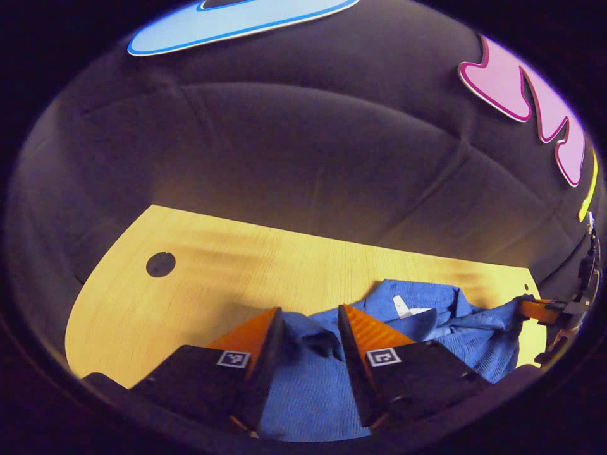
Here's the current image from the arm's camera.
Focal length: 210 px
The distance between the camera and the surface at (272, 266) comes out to 0.328 meters.
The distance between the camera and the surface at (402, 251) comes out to 0.363 meters.
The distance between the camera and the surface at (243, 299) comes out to 0.281 meters.
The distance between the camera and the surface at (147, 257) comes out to 0.300 meters.
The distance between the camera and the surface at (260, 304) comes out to 0.277 meters.
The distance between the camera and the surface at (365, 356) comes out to 0.069 meters.
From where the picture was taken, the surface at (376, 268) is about 0.340 meters away.
